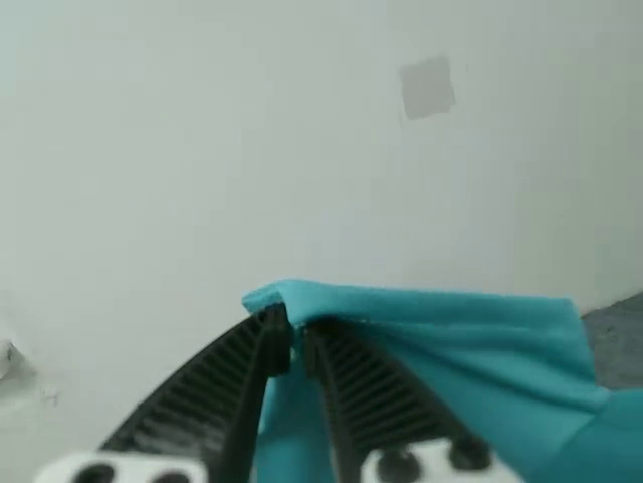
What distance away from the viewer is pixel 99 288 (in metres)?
0.462

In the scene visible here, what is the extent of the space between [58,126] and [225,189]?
6.16 inches

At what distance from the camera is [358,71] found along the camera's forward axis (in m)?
0.441

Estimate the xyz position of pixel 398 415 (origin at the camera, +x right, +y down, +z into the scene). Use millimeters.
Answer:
(17, 34, 89)

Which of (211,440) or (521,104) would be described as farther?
(521,104)

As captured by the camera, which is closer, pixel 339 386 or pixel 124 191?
pixel 339 386

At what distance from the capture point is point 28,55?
1.300ft

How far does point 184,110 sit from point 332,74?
0.143 meters

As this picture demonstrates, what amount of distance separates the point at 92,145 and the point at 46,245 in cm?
10.5

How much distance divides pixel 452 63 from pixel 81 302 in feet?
1.435

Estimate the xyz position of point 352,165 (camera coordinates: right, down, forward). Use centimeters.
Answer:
(4.2, -7.6, 47.6)

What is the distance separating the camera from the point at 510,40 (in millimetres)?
452

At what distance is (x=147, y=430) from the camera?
0.087 metres

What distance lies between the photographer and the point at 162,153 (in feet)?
1.427

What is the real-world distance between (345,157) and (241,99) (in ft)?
0.387

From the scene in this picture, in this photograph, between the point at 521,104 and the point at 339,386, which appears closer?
the point at 339,386

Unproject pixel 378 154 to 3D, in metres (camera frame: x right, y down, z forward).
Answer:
(0.069, -0.087, 0.477)

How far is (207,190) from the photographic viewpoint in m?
0.456

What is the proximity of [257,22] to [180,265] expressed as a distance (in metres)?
0.246

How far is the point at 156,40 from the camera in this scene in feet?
1.335

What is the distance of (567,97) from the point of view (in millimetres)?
484
